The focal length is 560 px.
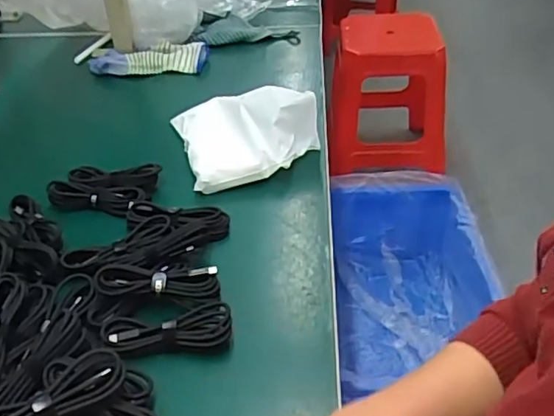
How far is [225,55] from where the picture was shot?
0.988 meters

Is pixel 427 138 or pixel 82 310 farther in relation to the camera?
pixel 427 138

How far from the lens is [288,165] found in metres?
0.679

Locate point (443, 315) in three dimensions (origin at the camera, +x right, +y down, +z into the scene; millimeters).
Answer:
(432, 279, 1471)

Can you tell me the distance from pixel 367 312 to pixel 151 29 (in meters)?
0.896

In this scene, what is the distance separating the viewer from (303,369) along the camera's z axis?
57.3cm

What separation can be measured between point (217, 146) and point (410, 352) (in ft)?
2.990

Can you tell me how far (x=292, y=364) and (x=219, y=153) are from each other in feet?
0.833

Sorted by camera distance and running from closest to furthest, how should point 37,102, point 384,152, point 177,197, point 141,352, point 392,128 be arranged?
1. point 141,352
2. point 177,197
3. point 37,102
4. point 384,152
5. point 392,128

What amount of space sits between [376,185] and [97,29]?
0.826 metres

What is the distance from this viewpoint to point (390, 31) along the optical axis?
184.0cm

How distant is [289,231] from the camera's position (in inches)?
24.08

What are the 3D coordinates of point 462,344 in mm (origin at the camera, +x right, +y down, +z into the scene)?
(134, 98, 408)

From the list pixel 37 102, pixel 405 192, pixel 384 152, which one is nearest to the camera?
pixel 37 102

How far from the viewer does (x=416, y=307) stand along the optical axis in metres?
1.497

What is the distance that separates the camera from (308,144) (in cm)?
72.8

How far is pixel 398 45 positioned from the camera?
1.773 meters

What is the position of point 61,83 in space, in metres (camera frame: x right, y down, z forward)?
(-0.353, -0.203, 0.921)

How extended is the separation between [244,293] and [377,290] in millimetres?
1050

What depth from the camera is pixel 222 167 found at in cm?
65.6

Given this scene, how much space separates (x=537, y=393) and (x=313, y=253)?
34.4 cm

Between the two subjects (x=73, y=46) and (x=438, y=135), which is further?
(x=438, y=135)

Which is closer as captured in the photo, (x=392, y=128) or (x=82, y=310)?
(x=82, y=310)
